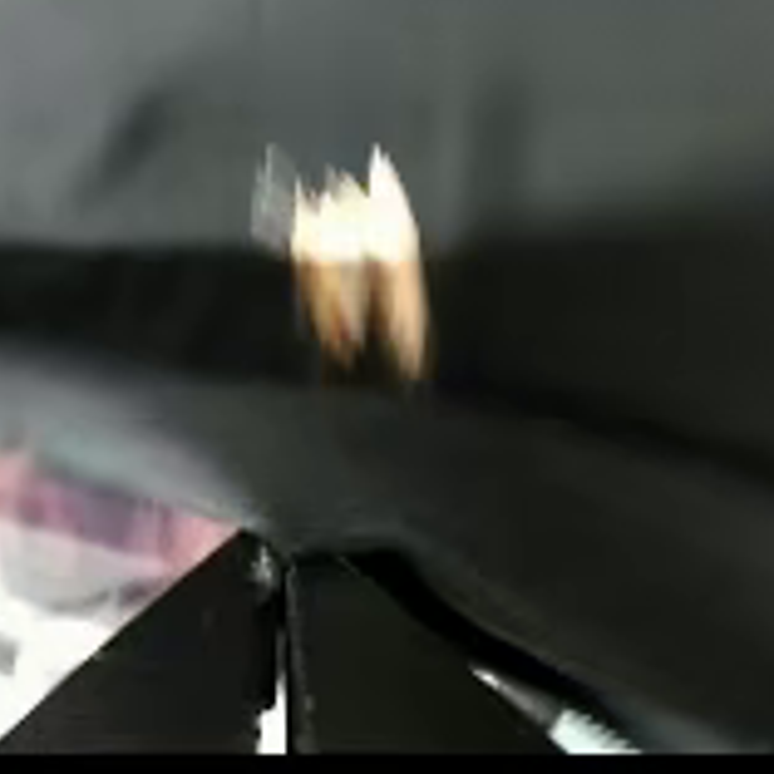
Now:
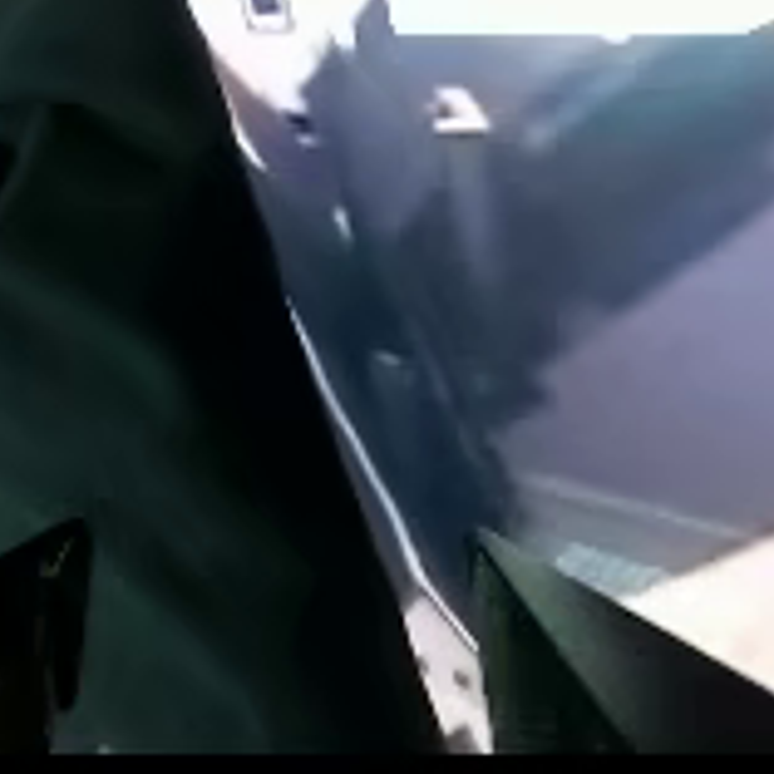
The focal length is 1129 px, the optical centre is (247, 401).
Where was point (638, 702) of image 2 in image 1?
on the gripper
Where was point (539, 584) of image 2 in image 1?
on the gripper
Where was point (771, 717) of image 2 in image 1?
on the gripper
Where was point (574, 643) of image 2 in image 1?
on the gripper
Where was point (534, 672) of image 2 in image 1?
on the gripper
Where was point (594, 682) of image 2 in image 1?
on the gripper
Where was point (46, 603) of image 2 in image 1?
on the gripper
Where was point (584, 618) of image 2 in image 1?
on the gripper
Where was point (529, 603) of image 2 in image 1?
on the gripper
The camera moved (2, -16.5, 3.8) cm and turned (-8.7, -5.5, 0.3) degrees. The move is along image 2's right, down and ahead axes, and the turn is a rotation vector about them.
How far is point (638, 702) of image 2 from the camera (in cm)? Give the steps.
Match in image 1: it moves with the camera, so can't triangulate
Depth ≈ 13.3 cm
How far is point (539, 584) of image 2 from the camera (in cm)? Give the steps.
Match in image 1: it moves with the camera, so can't triangulate
Depth ≈ 16.9 cm
